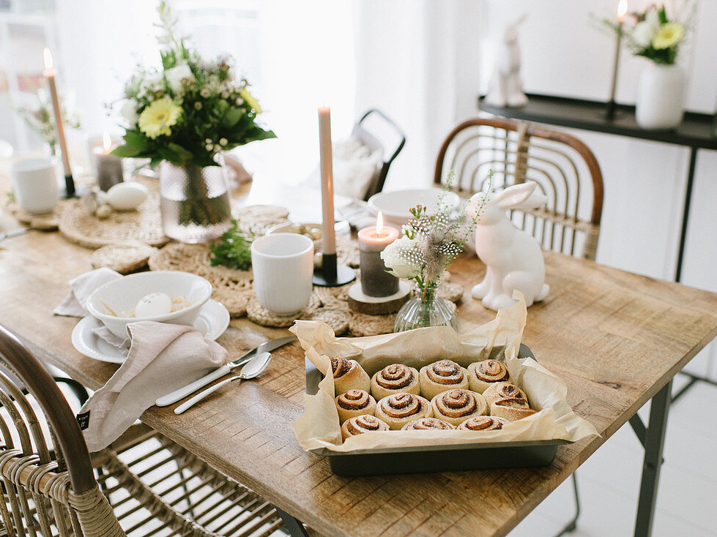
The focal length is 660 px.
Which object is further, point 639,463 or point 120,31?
point 120,31

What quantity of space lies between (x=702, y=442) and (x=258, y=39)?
245cm

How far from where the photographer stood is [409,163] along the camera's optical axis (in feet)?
9.43

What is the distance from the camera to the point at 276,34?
2892 mm

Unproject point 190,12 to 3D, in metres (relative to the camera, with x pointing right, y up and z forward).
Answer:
(-0.79, 1.20, 3.08)

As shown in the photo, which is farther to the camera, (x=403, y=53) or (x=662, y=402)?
(x=403, y=53)

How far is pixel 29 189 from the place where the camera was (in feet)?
5.21

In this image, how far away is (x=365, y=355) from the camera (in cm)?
89

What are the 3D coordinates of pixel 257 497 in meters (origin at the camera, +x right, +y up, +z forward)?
(-0.20, -0.45, 1.28)

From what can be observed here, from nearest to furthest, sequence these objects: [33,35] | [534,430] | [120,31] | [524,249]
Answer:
[534,430] < [524,249] < [120,31] < [33,35]

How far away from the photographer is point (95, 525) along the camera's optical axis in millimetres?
783

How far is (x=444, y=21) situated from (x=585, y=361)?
195 cm

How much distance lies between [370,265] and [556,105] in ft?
5.11

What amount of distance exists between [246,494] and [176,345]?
1.58ft

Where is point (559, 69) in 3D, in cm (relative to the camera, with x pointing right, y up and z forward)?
(74, 73, 246)

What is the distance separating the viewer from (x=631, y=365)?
0.99 metres

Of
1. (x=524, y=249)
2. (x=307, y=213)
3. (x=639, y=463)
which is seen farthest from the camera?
(x=639, y=463)

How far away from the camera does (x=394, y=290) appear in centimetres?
116

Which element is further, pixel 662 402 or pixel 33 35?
pixel 33 35

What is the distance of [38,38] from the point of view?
3748mm

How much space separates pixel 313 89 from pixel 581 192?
1.26m

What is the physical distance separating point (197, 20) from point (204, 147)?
2.02 m

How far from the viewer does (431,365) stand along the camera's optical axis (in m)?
0.86
